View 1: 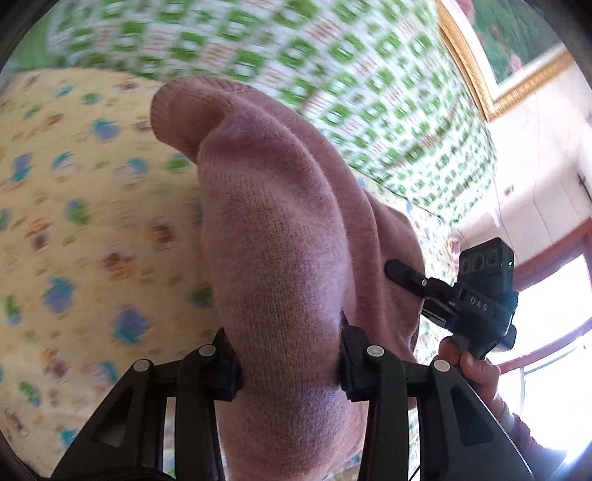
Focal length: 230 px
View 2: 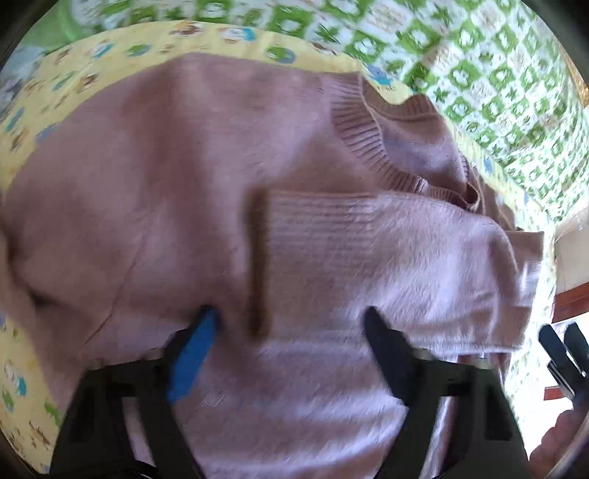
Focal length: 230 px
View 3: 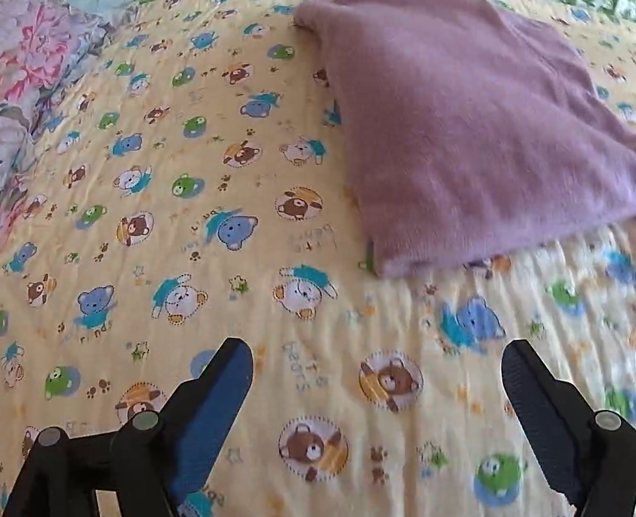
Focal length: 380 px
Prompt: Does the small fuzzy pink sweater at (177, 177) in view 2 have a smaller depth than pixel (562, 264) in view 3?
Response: yes

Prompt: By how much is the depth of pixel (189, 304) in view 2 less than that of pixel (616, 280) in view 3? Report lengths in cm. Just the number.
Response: 11.3

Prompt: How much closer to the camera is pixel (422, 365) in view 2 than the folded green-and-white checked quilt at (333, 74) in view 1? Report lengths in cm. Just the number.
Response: 18.8

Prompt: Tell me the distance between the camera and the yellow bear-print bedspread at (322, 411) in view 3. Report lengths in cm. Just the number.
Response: 18.4

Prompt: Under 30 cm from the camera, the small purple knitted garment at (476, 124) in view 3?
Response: yes

